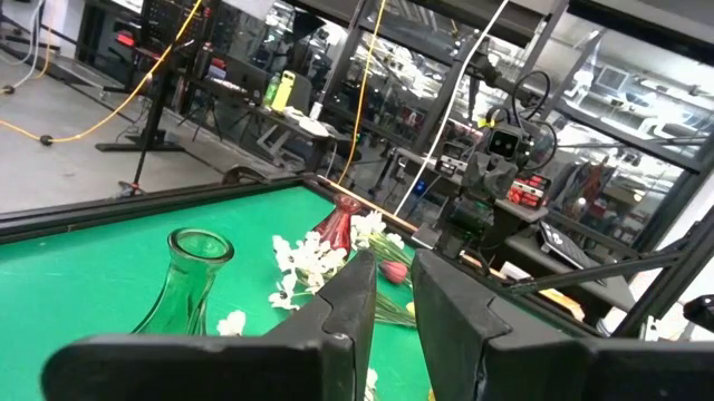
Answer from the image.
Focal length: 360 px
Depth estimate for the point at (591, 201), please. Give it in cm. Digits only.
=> 302.1
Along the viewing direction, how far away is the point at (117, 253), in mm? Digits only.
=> 353
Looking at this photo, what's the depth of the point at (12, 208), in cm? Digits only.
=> 149.3
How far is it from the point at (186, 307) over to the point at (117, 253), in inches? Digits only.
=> 8.1
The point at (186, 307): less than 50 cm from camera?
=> Yes.
